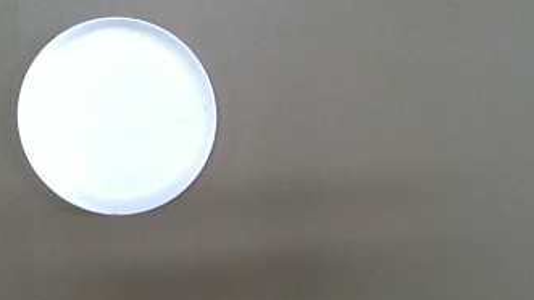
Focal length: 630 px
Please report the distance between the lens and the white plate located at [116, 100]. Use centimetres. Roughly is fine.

Measured from the camera, the white plate located at [116, 100] is 60 centimetres away.

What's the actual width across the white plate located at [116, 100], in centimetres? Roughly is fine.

The white plate located at [116, 100] measures 18 centimetres across.

